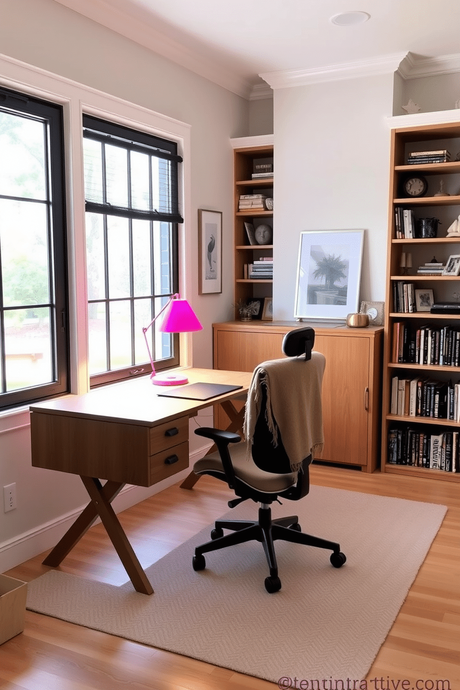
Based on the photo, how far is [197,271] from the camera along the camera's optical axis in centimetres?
435

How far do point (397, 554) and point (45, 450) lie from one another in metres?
1.70

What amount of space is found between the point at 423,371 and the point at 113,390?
2.30 meters

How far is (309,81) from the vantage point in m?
4.42

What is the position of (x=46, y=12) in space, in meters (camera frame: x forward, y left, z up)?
(2.95, 0.85, 1.55)

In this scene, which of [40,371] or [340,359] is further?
[340,359]

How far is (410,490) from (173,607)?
1918 millimetres

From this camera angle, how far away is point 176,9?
3.33 metres

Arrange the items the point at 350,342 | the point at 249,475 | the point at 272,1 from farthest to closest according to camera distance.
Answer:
1. the point at 350,342
2. the point at 272,1
3. the point at 249,475

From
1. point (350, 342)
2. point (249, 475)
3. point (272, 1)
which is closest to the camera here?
point (249, 475)

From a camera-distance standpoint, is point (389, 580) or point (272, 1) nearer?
point (389, 580)

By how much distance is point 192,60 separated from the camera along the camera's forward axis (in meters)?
4.05

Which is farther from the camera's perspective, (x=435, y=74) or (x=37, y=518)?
(x=435, y=74)

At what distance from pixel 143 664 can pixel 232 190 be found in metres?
3.41

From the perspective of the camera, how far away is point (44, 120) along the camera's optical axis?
3.00 meters

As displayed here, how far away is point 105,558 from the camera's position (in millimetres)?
2975

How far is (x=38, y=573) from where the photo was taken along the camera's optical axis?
2836 millimetres

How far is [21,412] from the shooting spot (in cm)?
289

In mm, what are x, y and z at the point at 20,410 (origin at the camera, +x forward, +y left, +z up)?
(2893, 956, -297)

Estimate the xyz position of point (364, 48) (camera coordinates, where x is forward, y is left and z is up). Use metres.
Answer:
(3.97, -0.84, 1.85)

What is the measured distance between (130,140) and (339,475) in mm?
2458

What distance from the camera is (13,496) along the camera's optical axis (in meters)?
2.89

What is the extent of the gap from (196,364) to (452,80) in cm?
258
